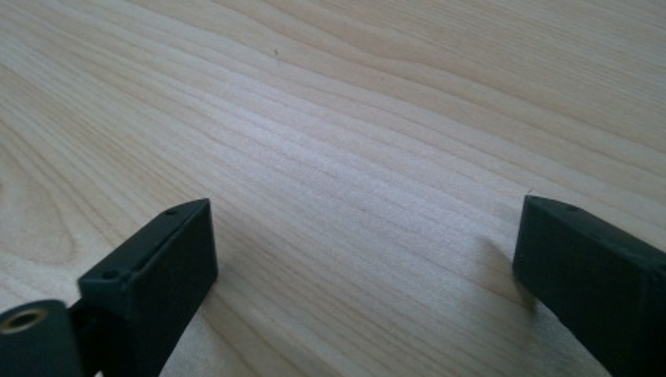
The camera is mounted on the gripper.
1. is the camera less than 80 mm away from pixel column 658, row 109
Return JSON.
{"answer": false}
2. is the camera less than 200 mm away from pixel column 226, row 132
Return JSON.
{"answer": true}
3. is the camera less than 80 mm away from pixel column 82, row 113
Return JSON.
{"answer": false}
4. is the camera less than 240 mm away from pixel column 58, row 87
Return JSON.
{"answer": true}
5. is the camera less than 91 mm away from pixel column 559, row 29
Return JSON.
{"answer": false}
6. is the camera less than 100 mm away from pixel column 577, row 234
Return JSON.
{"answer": true}
